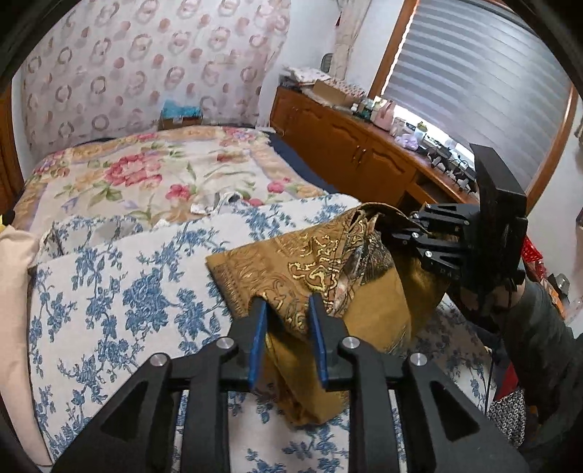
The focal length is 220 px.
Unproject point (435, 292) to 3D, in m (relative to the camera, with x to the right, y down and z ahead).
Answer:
(0.146, 0.051, 0.186)

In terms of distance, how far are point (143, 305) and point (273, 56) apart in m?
2.125

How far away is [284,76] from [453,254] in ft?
7.157

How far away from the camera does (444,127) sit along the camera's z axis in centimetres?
115.4

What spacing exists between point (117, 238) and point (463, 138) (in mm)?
1871

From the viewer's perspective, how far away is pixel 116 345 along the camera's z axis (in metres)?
0.139

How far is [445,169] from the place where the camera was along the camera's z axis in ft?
3.622

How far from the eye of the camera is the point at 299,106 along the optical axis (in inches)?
64.24

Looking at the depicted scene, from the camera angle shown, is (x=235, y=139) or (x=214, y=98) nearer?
(x=235, y=139)

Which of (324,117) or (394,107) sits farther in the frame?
(324,117)

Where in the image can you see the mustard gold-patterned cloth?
[321, 262]

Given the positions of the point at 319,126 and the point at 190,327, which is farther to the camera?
the point at 319,126

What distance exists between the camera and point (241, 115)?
1.764 m

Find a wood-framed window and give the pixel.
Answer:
[473,84]

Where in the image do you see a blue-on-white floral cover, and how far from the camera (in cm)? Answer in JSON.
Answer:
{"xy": [120, 284], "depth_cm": 17.9}

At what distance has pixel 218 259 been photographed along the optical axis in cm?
21.9

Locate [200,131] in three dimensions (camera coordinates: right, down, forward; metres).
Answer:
(-0.495, -0.611, 1.068)

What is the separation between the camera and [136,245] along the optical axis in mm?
213

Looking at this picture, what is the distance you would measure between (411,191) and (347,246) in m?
1.170

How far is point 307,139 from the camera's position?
1673mm
